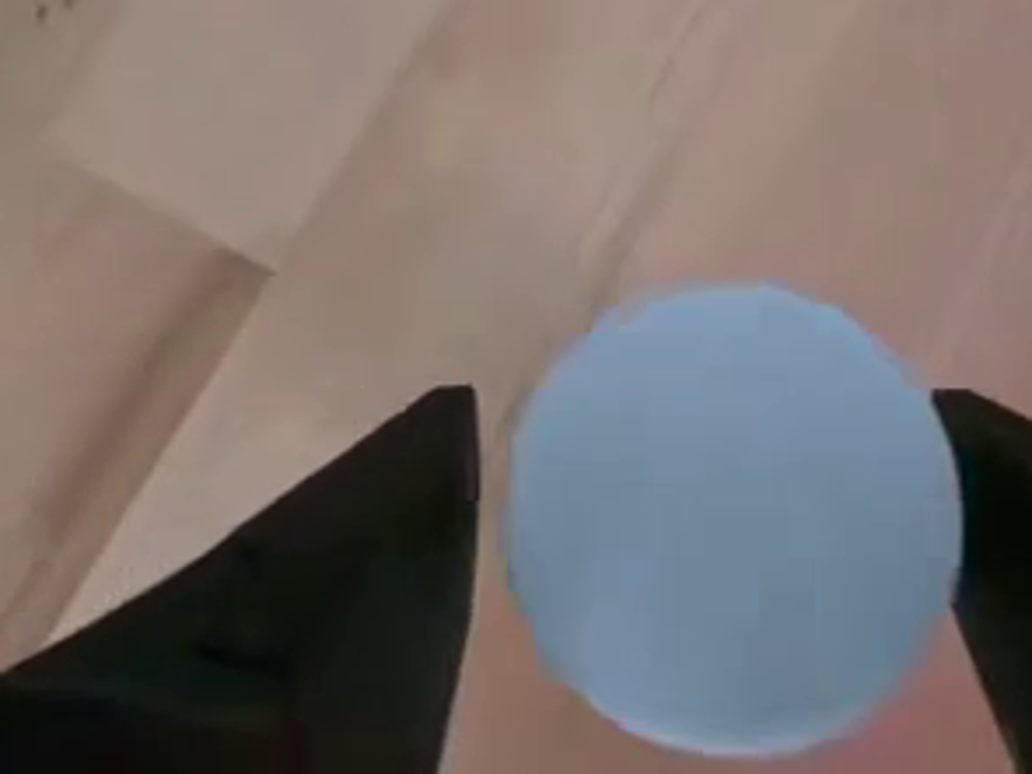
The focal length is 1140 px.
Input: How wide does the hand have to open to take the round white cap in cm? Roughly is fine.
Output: approx. 4 cm
